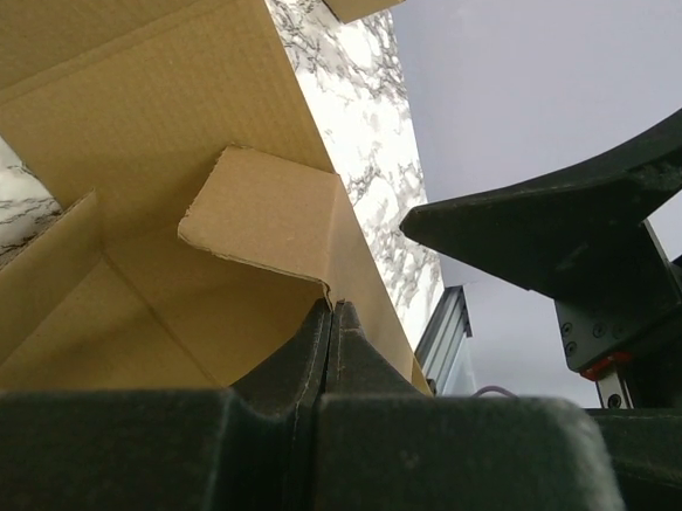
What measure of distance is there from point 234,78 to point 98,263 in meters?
0.091

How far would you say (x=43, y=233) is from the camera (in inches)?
5.86

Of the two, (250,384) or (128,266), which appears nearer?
(250,384)

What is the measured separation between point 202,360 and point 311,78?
0.250 metres

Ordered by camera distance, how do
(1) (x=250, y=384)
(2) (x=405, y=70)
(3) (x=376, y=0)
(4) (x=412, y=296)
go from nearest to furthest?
(1) (x=250, y=384) < (3) (x=376, y=0) < (4) (x=412, y=296) < (2) (x=405, y=70)

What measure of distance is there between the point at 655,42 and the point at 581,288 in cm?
47.0

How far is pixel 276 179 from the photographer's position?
146mm

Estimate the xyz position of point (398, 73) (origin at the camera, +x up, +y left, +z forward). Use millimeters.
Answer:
(223, -70, 557)

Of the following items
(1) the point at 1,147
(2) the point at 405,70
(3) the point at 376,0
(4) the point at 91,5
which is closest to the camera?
(4) the point at 91,5

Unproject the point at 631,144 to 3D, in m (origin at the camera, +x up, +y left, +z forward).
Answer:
(0.040, -0.106, 0.162)

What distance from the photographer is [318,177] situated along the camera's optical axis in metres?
0.153

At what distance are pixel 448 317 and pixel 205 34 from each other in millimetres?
578

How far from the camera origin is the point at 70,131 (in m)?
0.149

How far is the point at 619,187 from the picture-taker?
15.9 cm

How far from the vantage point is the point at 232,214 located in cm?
13.0

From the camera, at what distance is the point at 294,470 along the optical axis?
0.055m

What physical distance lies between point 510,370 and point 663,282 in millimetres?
633

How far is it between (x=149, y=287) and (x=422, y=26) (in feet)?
1.774

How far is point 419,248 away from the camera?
565mm

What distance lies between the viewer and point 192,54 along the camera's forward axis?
137 millimetres

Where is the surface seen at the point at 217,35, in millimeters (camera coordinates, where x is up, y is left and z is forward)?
(64, 36, 134)

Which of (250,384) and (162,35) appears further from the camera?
(162,35)
